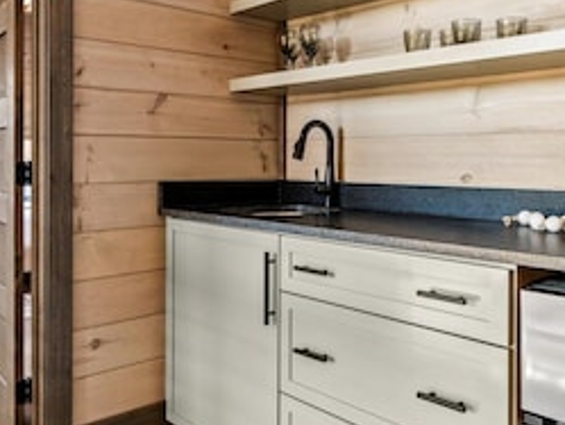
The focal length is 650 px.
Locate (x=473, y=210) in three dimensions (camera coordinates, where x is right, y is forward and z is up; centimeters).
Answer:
(62, 214, 1)

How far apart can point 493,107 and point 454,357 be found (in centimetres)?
93

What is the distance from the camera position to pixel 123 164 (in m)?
2.40

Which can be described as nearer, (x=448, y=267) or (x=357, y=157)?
(x=448, y=267)

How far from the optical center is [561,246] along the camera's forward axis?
1.49m

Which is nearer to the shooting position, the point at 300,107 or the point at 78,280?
the point at 78,280

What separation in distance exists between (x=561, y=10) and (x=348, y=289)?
1055mm

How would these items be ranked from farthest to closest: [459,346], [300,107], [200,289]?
[300,107] > [200,289] > [459,346]

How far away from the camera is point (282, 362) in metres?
2.01

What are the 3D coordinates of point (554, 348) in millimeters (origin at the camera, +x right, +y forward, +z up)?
(546, 1335, -268)

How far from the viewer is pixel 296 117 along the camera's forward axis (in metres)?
2.82

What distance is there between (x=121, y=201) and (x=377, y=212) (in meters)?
0.95

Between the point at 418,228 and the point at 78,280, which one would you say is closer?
the point at 418,228

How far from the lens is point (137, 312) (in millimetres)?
2509

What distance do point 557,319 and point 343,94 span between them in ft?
4.81

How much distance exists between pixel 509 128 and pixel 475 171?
0.19 meters

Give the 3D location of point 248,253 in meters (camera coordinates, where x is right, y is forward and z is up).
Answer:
(-0.11, 2.10, -0.12)

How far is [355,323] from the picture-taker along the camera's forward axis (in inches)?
69.6

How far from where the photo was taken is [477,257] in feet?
4.82

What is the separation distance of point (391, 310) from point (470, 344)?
0.23 metres

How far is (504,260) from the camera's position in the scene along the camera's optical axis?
1416mm

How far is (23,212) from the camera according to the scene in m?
2.33

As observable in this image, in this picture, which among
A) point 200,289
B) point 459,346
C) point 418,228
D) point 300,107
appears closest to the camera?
point 459,346
